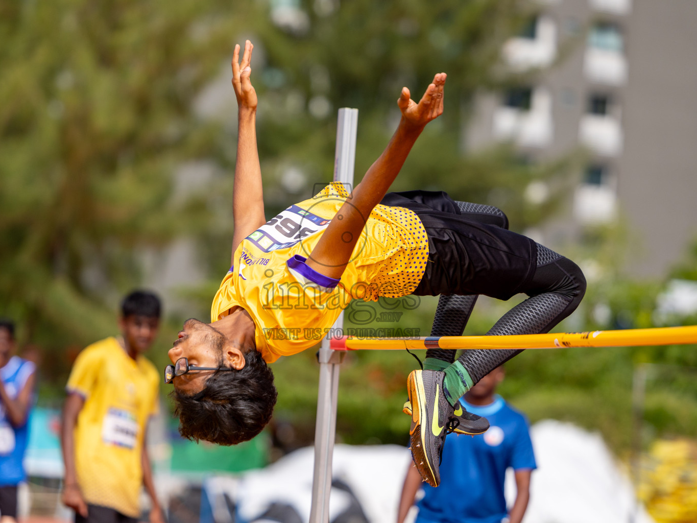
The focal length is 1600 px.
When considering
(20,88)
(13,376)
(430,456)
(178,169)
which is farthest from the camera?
(178,169)

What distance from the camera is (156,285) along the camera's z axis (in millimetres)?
31906

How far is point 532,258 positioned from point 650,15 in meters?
54.4

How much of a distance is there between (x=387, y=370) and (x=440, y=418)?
1874 cm

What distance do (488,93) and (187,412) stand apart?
93.4 feet

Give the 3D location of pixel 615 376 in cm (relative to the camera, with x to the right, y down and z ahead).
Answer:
(398, 172, 2397)

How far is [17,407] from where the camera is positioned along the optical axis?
10436mm

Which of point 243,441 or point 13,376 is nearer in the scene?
point 243,441

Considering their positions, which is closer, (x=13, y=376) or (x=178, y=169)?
(x=13, y=376)

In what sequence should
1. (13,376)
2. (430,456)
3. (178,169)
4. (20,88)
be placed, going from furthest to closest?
(178,169) > (20,88) > (13,376) > (430,456)

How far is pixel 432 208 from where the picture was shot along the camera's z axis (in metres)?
6.09

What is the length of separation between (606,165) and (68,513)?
1628 inches

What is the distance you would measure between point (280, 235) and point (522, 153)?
49435 millimetres

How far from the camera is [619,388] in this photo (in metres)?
23.3

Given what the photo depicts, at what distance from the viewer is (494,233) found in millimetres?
5725

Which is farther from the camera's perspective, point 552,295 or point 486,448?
point 486,448

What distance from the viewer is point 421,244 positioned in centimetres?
549

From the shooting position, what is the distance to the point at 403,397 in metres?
23.7

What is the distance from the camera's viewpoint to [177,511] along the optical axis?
57.7ft

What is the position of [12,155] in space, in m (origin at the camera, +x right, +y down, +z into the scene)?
(-4.63, -1.47, 22.11)

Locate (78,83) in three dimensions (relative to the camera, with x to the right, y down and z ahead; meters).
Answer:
(-3.85, -2.53, 22.83)

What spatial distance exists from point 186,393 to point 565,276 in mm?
1432

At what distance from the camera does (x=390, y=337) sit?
5.91 metres
